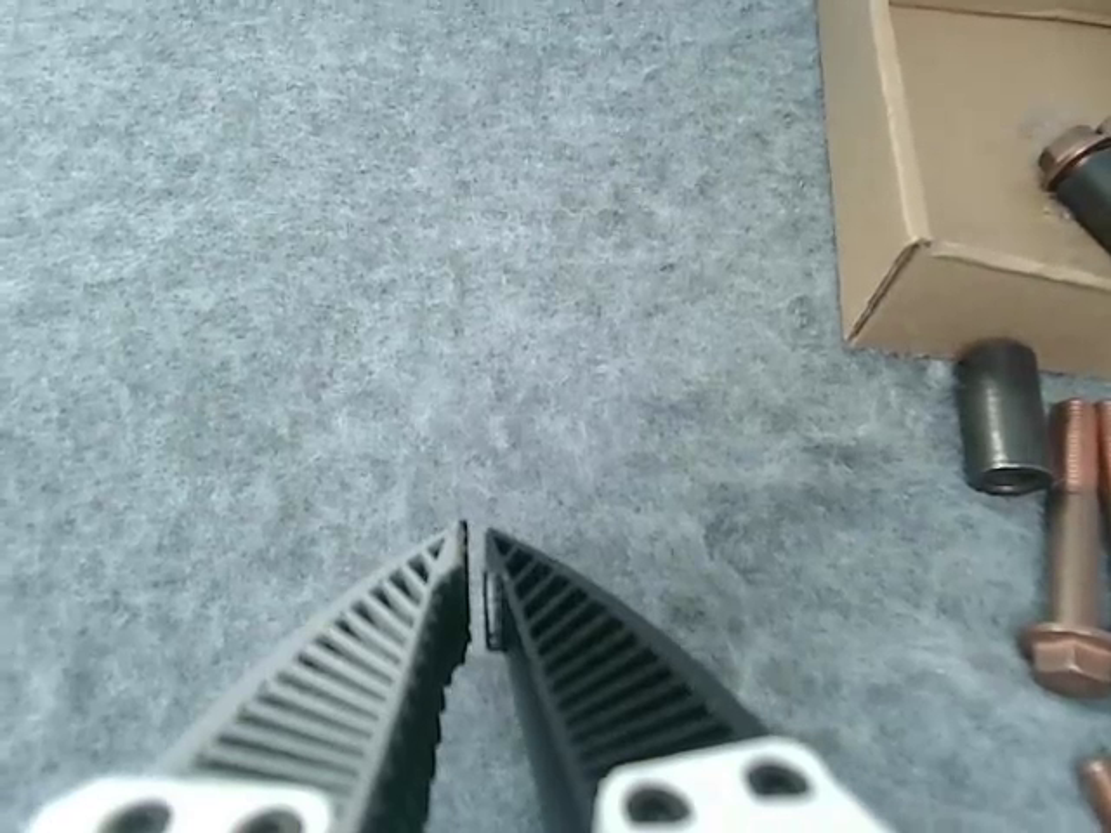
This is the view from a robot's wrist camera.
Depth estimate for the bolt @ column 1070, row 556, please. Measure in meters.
It's 0.164 m away.
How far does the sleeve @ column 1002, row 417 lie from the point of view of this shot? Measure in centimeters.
17.6 cm from the camera.
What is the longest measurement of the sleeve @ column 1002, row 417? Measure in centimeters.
Roughly 3.7 cm at its longest.
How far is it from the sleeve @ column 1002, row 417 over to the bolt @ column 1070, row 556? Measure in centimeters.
~3.2 cm
